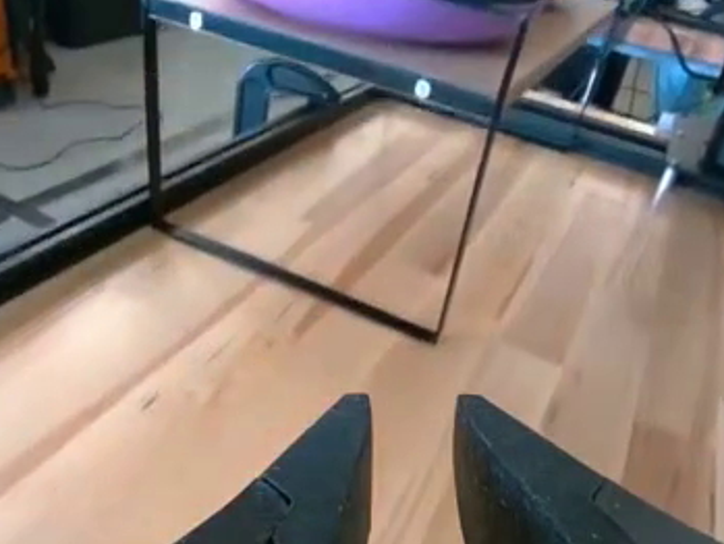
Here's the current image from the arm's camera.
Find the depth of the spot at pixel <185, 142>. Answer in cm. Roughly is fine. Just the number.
277
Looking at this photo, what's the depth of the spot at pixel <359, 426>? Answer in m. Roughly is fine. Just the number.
0.09
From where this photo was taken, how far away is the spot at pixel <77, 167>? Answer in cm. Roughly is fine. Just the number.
242
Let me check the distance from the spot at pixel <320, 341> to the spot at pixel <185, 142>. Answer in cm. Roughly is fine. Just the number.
256
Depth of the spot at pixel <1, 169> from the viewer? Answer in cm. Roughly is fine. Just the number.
232
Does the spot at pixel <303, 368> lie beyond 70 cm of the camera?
no
